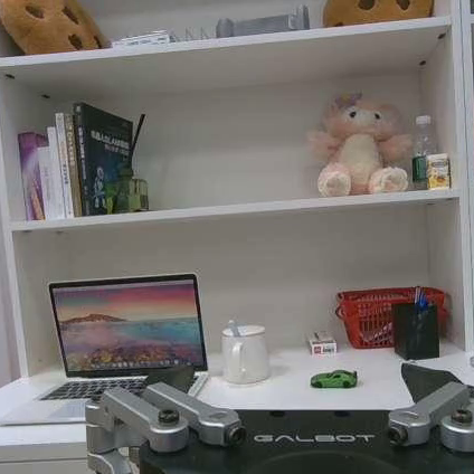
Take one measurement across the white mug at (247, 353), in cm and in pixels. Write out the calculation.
Real size ~ 8.3 cm
Edge pixels: (224, 355), (267, 353)
Size in the image = sqrt((267 - 224)**2 + (355 - 353)**2) = 43 px
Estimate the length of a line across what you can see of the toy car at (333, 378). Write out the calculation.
Real size ~ 8.0 cm
Edge pixels: (311, 378), (357, 378)
Size in the image = 357 - 311 = 46 px
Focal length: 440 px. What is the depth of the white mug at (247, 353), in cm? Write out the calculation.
Distance = focal length * real size / size in the image = 440 * 8.3 / 43 = 84.9 cm
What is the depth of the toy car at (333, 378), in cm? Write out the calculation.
Distance = focal length * real size / size in the image = 440 * 8.0 / 46 = 76.5 cm
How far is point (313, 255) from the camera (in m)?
1.159
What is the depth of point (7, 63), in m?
0.916
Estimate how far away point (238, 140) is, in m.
1.144
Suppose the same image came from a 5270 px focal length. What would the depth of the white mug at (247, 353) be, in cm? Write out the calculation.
Distance = focal length * real size / size in the image = 5270 * 8.3 / 43 = 1017.2 cm
